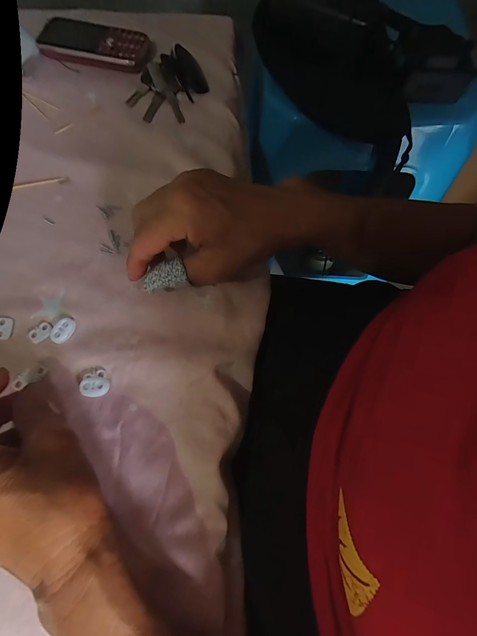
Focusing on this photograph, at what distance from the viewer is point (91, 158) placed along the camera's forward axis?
32.3 cm

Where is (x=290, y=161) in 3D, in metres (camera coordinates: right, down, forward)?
(0.069, -0.209, 0.427)

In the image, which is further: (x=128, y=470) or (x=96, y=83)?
(x=96, y=83)

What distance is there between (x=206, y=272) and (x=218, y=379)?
8.5 centimetres

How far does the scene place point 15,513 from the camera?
0.162m

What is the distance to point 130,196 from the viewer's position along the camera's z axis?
0.312 meters

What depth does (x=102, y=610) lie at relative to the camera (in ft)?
0.512

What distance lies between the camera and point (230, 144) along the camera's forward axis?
340mm

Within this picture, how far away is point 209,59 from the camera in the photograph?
378 mm

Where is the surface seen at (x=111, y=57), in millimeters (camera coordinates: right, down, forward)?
(-140, -288, 355)

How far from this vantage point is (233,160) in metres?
0.335

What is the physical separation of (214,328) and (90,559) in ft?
0.548

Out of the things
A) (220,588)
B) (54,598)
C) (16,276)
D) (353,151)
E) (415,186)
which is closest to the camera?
(54,598)

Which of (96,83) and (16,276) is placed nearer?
(16,276)

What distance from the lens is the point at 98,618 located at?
0.155m

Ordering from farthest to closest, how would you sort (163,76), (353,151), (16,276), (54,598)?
(353,151), (163,76), (16,276), (54,598)

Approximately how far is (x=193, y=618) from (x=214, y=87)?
479 mm

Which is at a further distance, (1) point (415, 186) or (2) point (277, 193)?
(1) point (415, 186)

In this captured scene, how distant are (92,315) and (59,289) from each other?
0.041 meters

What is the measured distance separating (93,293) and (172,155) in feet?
0.511

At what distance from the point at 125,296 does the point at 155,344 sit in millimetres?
54

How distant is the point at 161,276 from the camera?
24.9 cm

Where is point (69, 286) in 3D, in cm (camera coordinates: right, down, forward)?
(-14.8, -2.8, 28.3)
